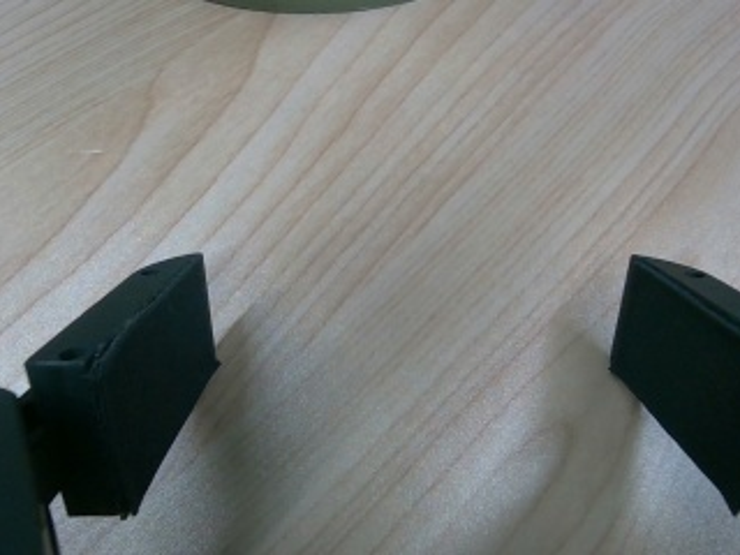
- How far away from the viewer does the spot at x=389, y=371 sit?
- 10.0 cm.
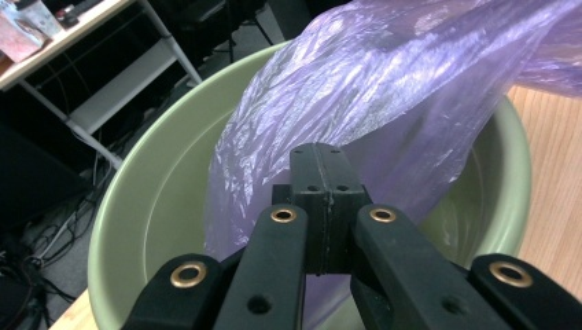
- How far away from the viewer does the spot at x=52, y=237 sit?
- 155.9 cm.
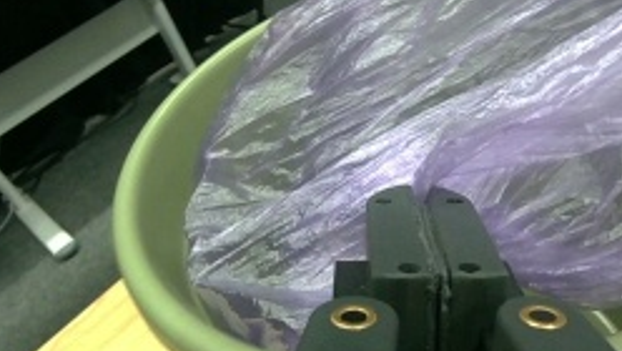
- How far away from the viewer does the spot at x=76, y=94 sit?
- 211.0 cm.
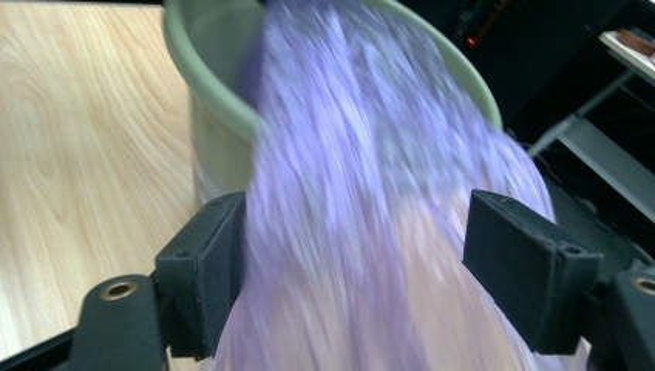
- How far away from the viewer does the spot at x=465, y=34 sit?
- 181.3 cm.
